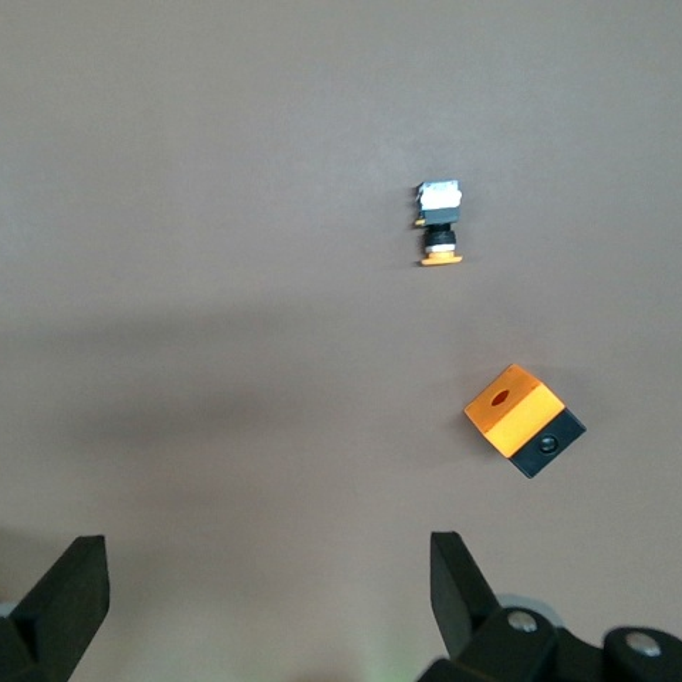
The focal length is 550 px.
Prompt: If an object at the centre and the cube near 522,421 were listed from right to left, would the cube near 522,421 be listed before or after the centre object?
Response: before

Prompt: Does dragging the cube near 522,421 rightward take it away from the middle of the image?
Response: yes

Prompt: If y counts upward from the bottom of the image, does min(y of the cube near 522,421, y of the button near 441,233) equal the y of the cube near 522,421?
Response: yes

